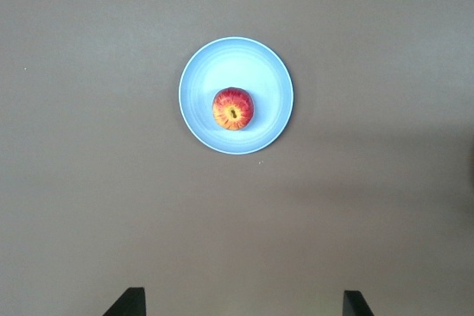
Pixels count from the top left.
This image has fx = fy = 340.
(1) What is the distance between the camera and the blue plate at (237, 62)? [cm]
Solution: Around 58.3 cm
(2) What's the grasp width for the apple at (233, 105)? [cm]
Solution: Around 6.7 cm
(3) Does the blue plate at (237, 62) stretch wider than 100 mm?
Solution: Yes
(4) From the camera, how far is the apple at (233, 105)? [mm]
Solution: Around 547 mm
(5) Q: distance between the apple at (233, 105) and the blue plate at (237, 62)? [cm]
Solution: Around 9.2 cm
